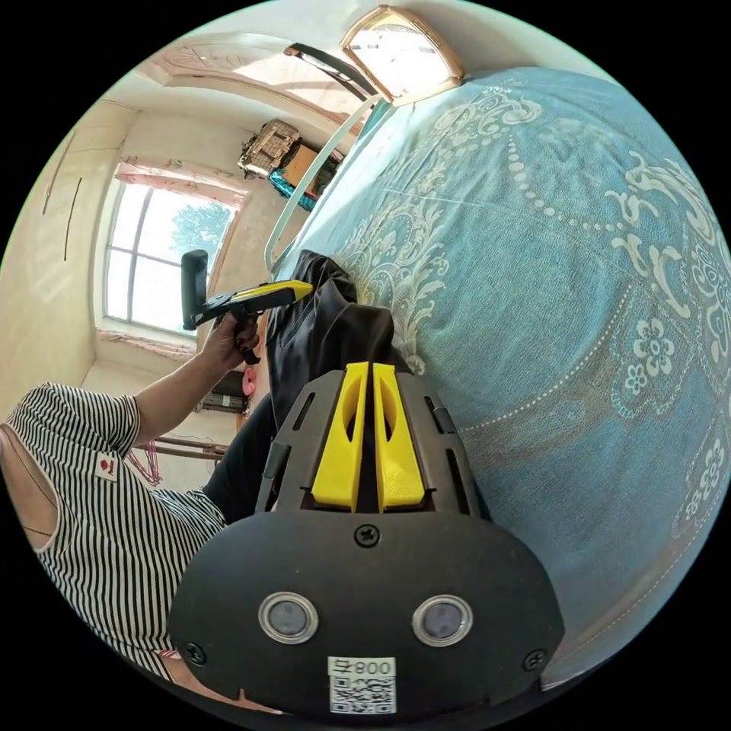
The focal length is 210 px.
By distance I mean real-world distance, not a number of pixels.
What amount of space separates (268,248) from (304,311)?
64.5 centimetres

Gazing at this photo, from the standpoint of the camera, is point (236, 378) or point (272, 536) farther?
point (236, 378)

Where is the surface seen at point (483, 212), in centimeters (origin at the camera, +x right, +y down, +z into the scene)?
(13.4, -17.8, 18.1)

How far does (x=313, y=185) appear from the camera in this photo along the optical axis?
68.33 inches

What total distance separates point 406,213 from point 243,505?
0.67 metres

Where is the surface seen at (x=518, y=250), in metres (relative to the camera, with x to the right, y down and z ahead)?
(0.143, -0.112, 0.151)

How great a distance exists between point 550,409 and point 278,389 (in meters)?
0.42

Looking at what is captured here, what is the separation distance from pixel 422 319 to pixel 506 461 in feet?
0.54

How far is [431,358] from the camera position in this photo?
21.3cm

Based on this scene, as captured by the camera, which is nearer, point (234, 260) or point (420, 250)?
point (420, 250)

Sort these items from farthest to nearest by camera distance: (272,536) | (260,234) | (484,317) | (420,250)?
(260,234)
(420,250)
(484,317)
(272,536)

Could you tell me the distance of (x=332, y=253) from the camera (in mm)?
465

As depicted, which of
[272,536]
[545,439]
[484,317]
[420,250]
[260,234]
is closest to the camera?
[272,536]

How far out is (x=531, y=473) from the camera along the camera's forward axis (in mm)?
118

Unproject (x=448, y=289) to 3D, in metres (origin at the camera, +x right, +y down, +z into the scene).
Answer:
(0.089, -0.086, 0.209)

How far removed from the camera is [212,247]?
7.717ft

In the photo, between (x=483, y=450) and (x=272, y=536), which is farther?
(x=483, y=450)

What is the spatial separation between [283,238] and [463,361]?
3.33 meters

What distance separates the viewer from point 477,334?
177 mm

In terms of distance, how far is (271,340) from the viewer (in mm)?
488

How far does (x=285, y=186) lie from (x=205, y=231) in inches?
58.90

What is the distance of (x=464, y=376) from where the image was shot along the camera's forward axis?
181mm

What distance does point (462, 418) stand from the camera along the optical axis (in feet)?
0.57
